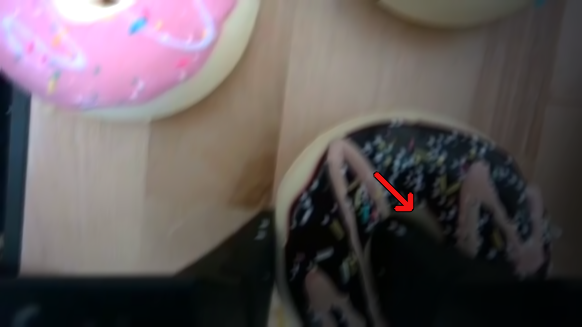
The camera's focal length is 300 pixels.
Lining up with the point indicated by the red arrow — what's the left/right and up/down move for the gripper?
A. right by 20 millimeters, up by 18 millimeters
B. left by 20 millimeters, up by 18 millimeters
A
